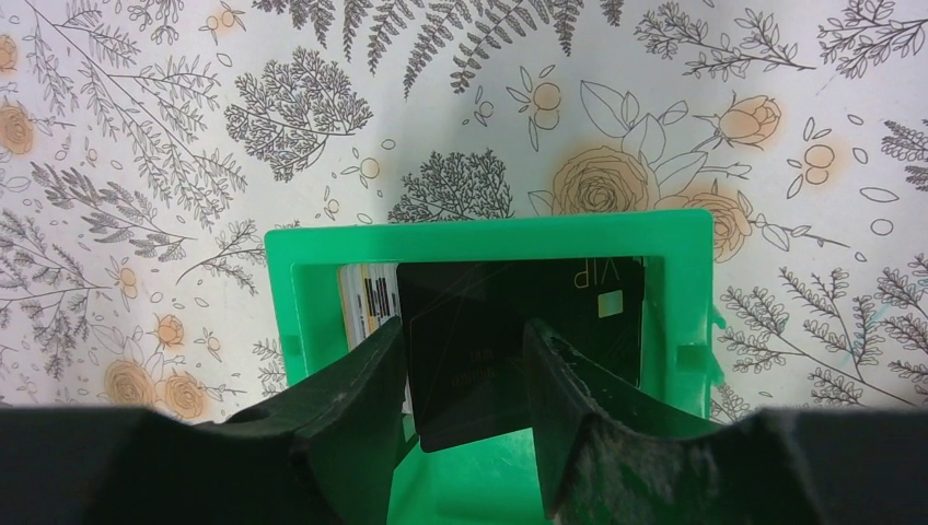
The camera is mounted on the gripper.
Q: What distance lies between the green bin at (482, 235) and the tips of the gripper, in cm? Digits only.
A: 3.8
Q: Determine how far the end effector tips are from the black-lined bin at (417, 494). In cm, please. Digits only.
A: can't see any black-lined bin
Q: Where in the image do you see a dark card, and how far from the camera (in cm)?
A: (491, 306), 14.8 centimetres
